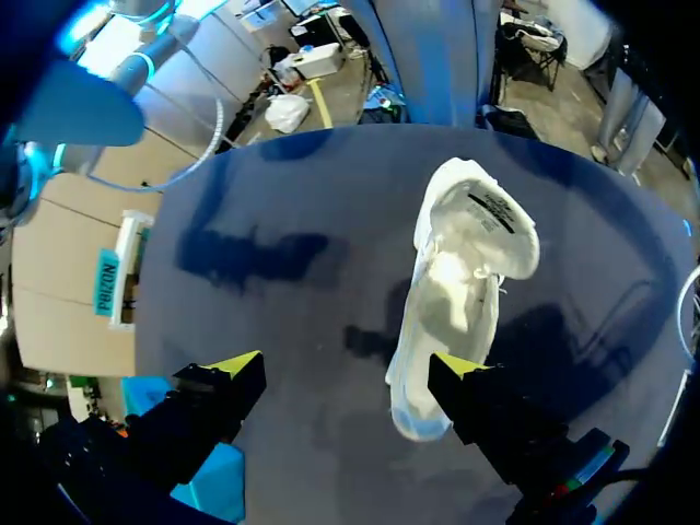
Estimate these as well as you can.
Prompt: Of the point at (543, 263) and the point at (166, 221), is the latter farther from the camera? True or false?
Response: true

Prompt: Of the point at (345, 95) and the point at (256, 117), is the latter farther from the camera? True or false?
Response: true

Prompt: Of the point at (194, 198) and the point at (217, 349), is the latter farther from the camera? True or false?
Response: false

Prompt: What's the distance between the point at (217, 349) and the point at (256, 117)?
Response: 226.6 cm

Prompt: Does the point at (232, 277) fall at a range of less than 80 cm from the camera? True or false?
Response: true

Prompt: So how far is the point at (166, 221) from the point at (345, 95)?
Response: 158.4 cm

